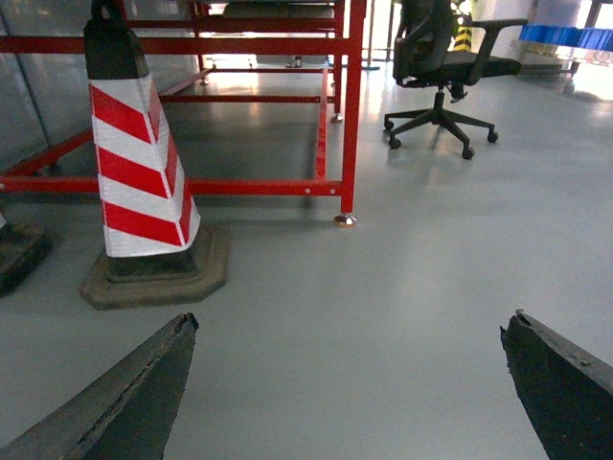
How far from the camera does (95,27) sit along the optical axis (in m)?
0.78

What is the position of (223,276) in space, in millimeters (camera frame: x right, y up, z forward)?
(-241, -105, 1031)

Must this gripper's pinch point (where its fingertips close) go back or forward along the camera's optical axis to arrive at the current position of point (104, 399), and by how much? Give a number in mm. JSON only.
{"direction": "back", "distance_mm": 31}

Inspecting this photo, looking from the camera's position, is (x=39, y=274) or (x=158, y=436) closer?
(x=158, y=436)

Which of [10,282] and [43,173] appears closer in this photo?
[10,282]

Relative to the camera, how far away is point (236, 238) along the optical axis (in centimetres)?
123.3

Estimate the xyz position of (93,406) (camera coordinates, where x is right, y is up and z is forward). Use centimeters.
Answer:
(-4.0, -3.1, 6.9)

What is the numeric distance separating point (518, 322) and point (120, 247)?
1.01 meters

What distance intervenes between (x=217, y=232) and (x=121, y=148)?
1.361 feet

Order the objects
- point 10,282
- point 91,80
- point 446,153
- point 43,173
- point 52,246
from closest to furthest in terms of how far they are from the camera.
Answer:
point 91,80
point 10,282
point 52,246
point 43,173
point 446,153

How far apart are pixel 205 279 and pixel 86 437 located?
0.98m

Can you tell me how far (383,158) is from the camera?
6.169 ft

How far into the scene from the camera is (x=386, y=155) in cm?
190.9

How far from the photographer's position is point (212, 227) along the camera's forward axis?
4.043ft

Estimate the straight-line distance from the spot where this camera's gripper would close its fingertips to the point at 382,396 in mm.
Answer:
725

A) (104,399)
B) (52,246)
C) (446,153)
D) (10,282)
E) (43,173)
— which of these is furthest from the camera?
(446,153)

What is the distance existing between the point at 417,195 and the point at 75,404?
1527mm

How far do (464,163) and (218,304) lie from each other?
54.39 inches

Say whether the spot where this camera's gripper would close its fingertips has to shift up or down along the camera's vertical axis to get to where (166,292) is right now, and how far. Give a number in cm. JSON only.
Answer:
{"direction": "down", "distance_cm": 11.6}

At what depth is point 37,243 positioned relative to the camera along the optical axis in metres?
1.11

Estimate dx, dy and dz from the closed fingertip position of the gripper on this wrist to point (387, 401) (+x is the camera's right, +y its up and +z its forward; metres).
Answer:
(0.135, -0.296, 0.642)

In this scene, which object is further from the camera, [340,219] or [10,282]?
[340,219]

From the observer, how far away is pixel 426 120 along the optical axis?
6.643ft

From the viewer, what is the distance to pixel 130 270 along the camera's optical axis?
3.229 ft

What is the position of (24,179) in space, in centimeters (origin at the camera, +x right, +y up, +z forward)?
(-95.6, 19.1, 126.2)

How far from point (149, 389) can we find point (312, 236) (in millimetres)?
1161

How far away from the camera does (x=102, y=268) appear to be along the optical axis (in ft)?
3.39
